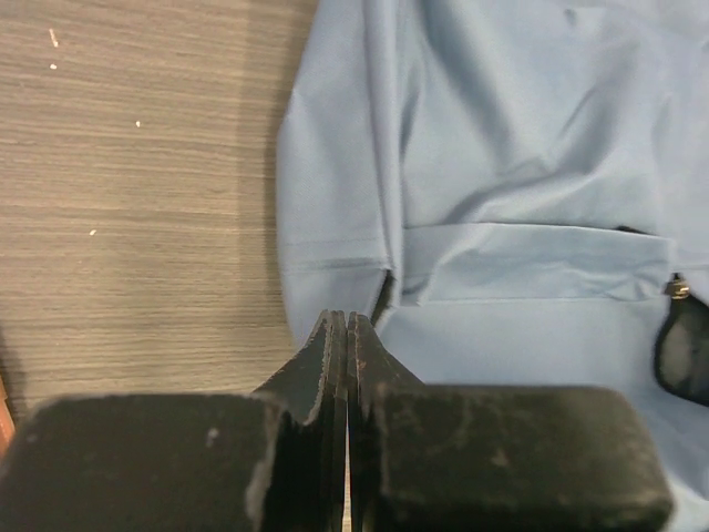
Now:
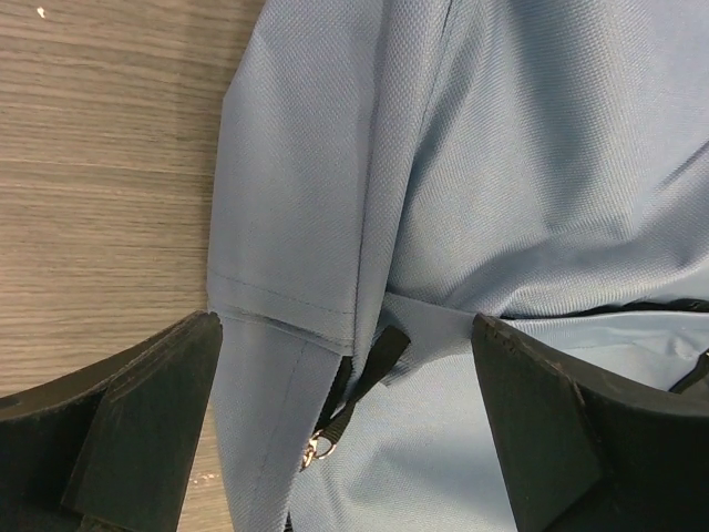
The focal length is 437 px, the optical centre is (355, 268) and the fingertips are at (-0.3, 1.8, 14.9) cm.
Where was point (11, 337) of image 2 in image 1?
[99, 327]
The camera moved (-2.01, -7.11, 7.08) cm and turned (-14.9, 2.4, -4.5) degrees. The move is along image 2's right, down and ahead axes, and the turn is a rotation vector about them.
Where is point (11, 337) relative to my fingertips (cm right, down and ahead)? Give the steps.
In image 1: (99, 327)
Lens distortion: small
With the camera's turn undone = (99, 327) rotated by (14.9, -2.4, 4.5) degrees = (73, 191)
Parallax in y = 191 − 337 = -146 px
Pixels from centre = 191 − 268 = -77 px
Depth = (focal length × move down − pixels from centre × move ahead) / parallax = (437 × (-7.11) − (-77) × 7.08) / (-146) = (-3107.07 − (-545.16)) / (-146) = -2561.91 / (-146) = 17.5 cm
Right of the camera ≈ -14.0 cm
Down from the camera ≈ 2.8 cm
Offset = (right, down, depth) − fingertips = (-14.0, 2.8, 17.5) − (-0.3, 1.8, 14.9) = (-13.7, 1.0, 2.6) cm
If I closed now, would that point be between the fingertips? no
